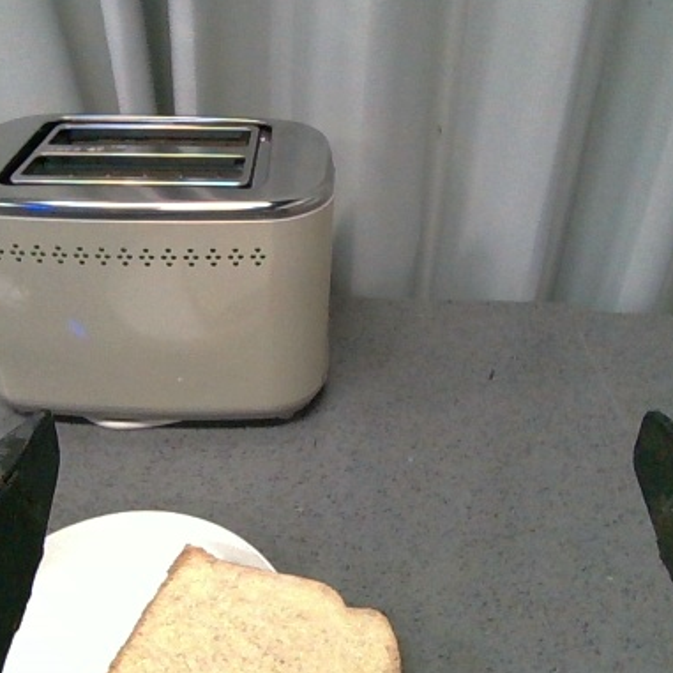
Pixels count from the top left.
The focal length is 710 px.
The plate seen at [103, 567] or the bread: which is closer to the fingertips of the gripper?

the bread

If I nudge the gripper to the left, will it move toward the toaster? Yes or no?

yes

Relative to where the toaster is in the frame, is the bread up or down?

down

